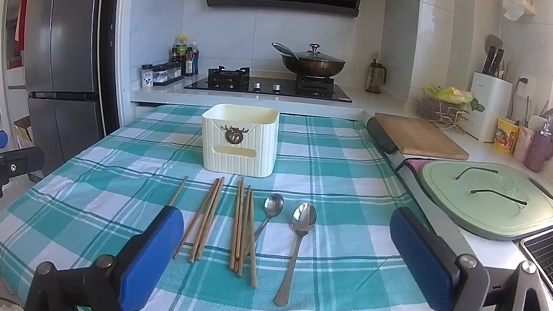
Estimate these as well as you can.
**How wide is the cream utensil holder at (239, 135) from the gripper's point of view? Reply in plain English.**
Approximately 15.9 cm.

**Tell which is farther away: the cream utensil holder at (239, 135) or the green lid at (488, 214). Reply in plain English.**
The cream utensil holder.

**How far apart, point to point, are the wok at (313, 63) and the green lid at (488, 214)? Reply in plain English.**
Straight line: 91.0 cm.

